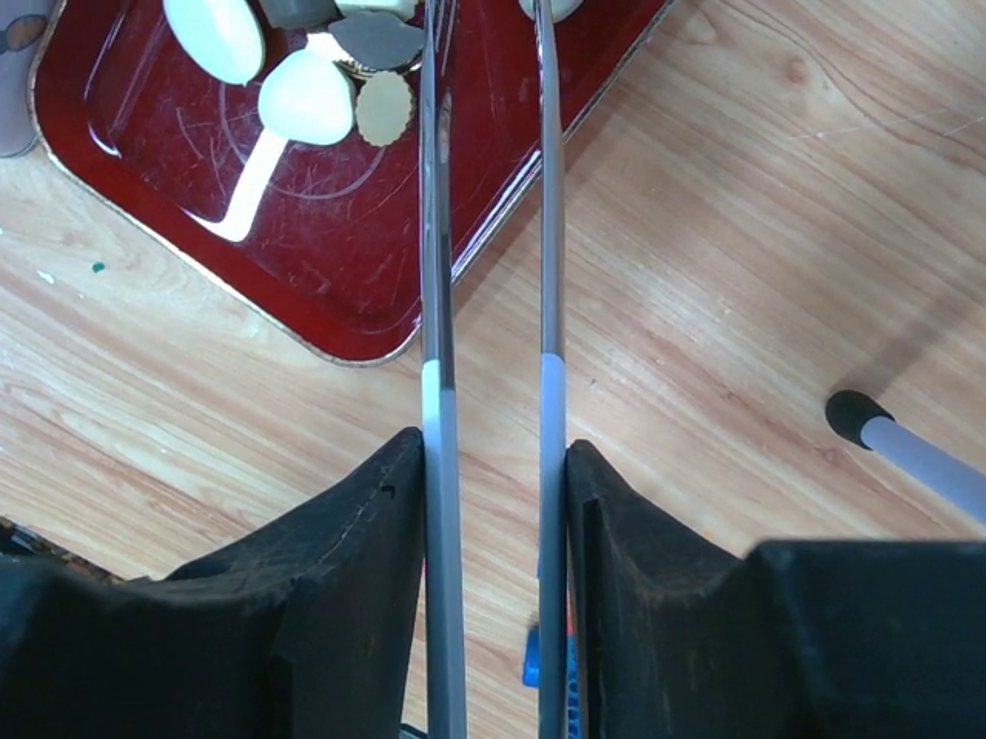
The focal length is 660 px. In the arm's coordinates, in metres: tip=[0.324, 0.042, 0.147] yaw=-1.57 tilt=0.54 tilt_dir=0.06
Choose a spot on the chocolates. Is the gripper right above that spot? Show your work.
Chocolates: pixel (307, 100)
Going straight down, the gripper lands at: (522, 300)
Gap right in the picture ≈ -0.074 m
Gap up in the picture ≈ 0.078 m
Picture right, in the arm's axes = (cos(yaw), sin(yaw)) = (cos(-1.57), sin(-1.57)) = (0.001, -1.000)
Picture up, in the arm's axes = (-sin(yaw), cos(yaw)) = (1.000, 0.001)
Move = gap right × picture right + gap up × picture up = -0.074 × (0.001, -1.000) + 0.078 × (1.000, 0.001) = (0.078, 0.074) m
Target = tip + move = (0.324, 0.042) + (0.078, 0.074) = (0.402, 0.116) m
Distance to move = √(0.078² + 0.074²) = 0.108 m
Lined up (within 0.02 m)? 0.108 ≥ 0.02, so no
